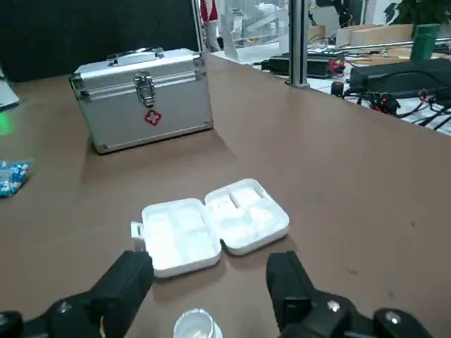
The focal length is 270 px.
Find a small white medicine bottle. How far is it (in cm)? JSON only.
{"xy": [194, 325], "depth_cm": 18.2}
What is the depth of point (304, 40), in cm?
75.8
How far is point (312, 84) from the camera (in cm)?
86.0
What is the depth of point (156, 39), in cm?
162.8
